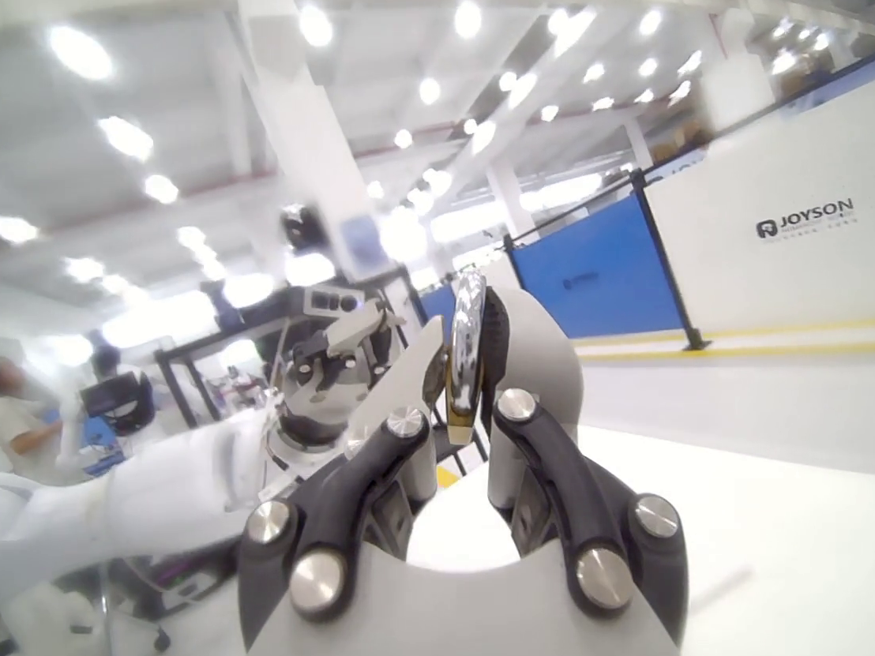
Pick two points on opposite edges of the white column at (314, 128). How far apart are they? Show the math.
Physical span: about 51.3 cm
Endpoints: (273, 145), (337, 120)
Apparent span = sqrt((337 - 273)^2 + (145 - 120)^2) = 69 px
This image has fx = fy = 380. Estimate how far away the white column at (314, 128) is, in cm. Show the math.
Distance = focal length * physical span / apparent span = 380 * 51.3 / 69 = 282.5 cm
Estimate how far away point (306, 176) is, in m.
2.737
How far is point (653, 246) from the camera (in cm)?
242.4
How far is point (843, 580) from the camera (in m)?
0.266
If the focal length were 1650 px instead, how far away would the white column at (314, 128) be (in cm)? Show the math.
Distance = focal length * physical span / apparent span = 1650 * 51.3 / 69 = 1226.7 cm
